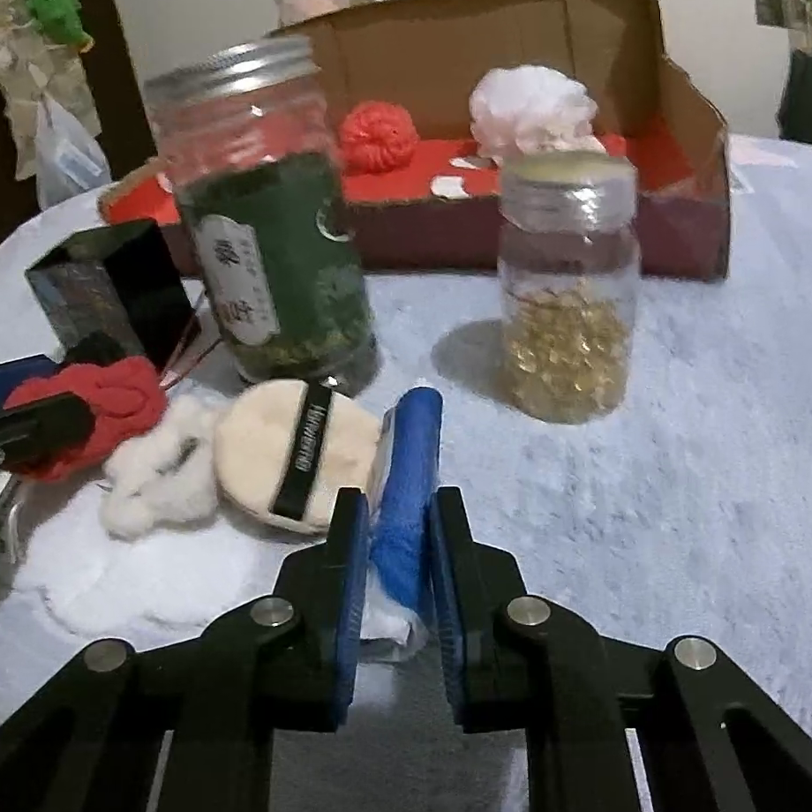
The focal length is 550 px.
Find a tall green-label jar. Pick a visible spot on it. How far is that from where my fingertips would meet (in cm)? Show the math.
Where the fingertips would meet: pixel (398, 516), depth ≈ 12.9 cm
Tall green-label jar: pixel (244, 119), depth ≈ 14.1 cm
Ahead = object depth − fingertip depth = 14.1 − 12.9 = 1.2 cm
Right of the fingertips ≈ -4.4 cm
Down from the fingertips ≈ -10.7 cm
Straight-line distance = √(ahead² + right² + down²) = √(1.2² + (-4.4)² + (-10.7)²) = 11.6 cm
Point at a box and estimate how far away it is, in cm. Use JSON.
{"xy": [420, 52], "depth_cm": 42.4}
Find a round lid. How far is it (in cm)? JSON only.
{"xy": [263, 63], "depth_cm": 13.5}
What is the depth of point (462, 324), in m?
0.224
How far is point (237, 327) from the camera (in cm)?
17.8
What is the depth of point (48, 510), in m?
0.176
